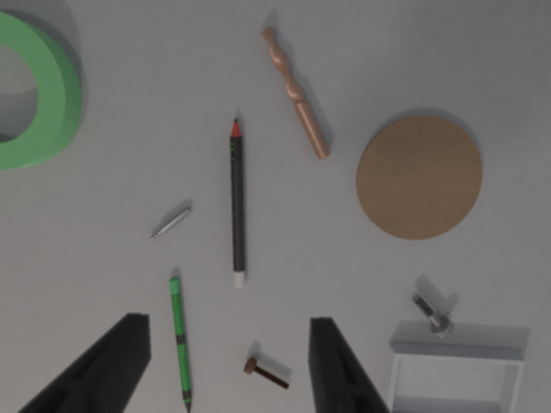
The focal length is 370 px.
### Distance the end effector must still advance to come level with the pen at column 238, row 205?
8.2 in

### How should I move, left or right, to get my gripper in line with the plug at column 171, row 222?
left

